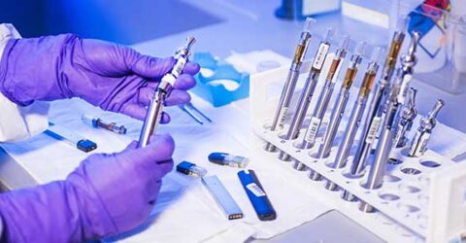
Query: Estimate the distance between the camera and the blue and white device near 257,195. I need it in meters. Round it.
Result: 0.94
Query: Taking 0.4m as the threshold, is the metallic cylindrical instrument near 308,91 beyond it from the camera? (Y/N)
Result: Y.
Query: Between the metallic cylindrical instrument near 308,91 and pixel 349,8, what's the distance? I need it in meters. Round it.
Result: 0.32
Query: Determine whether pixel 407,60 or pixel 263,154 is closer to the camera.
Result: pixel 407,60
